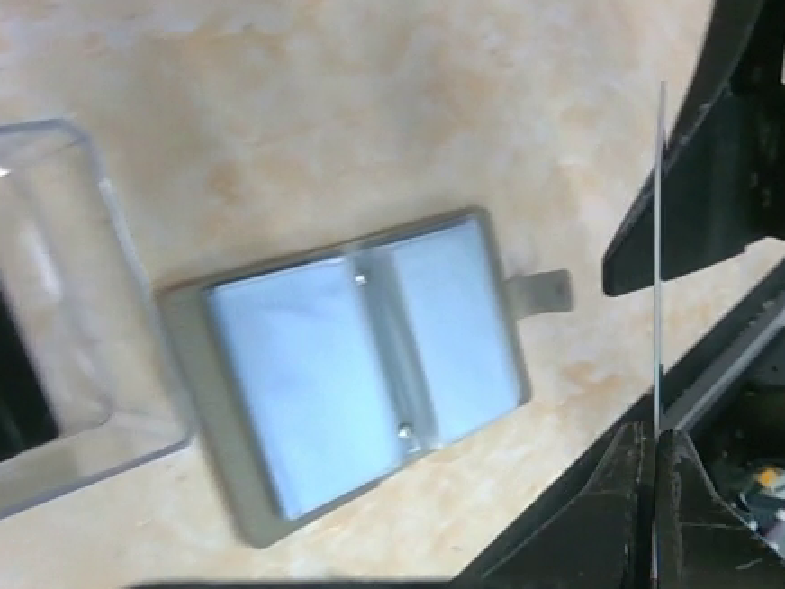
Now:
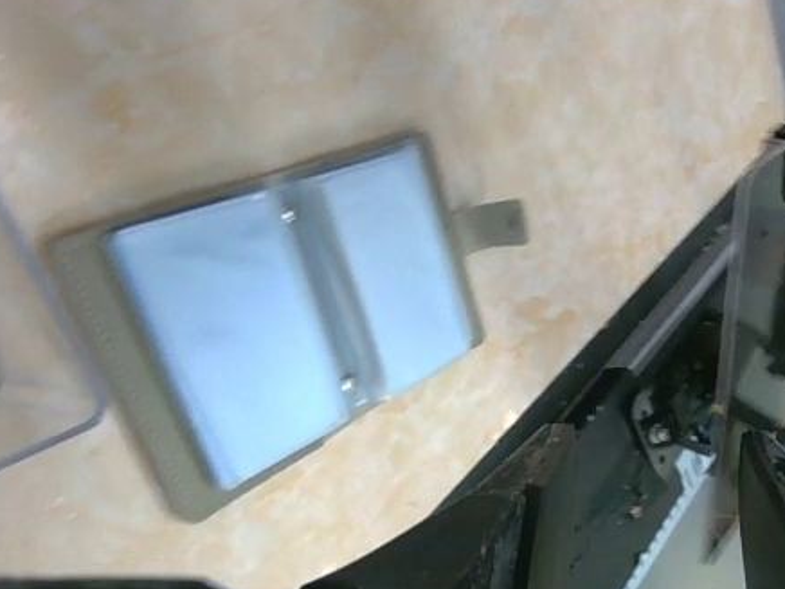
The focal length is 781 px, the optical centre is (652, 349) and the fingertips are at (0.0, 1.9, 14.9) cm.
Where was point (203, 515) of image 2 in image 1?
[267, 542]
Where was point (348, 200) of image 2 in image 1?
[413, 266]
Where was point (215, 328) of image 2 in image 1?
[291, 374]
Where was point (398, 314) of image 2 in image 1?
[452, 369]
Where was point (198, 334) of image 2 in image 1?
[277, 378]
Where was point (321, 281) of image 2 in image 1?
[384, 337]
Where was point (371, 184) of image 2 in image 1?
[435, 252]
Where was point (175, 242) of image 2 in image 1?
[264, 297]
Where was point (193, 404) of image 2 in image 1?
[267, 440]
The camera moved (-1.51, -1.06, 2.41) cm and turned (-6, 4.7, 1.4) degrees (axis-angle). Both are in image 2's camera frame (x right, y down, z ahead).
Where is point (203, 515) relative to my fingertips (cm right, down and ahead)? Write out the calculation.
Match in image 1: (267, 542)
Lens distortion: small
With the camera's turn undone = (267, 542) rotated by (6, -4.7, -1.4) degrees = (197, 474)
Parallax in y = 474 − 515 = -41 px
Pixels from centre = 474 − 349 = 125 px
Depth = (focal length × move down − pixels from centre × move ahead) / parallax = (781 × (-1.06) − 125 × 2.41) / (-41) = (-827.86 − 301.25) / (-41) = -1129.11 / (-41) = 27.5 cm
Right of the camera ≈ -16.0 cm
Down from the camera ≈ 5.9 cm
From the fingertips = (right, down, depth) − fingertips = (-16.0, 5.9, 27.5) − (0.0, 1.9, 14.9) = (-16.0, 4.0, 12.6) cm
Between the fingers? no
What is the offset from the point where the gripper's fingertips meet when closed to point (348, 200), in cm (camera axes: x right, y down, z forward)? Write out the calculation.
Match in image 1: (413, 266)
Lens distortion: small, but the point shifts too little to triangulate reliably
Depth ≈ 30.9 cm
Right of the camera = (x − centre x) × depth / focal length = (348 − 652) × 30.9 / 781 = -12.0 cm
Down from the camera = (y − centre y) × depth / focal length = (200 − 349) × 30.9 / 781 = -5.9 cm
From the fingertips = (right, down, depth) − fingertips = (-12.0, -5.9, 30.9) − (0.0, 1.9, 14.9) = (-12.0, -7.8, 16.0) cm
Between the fingers? no
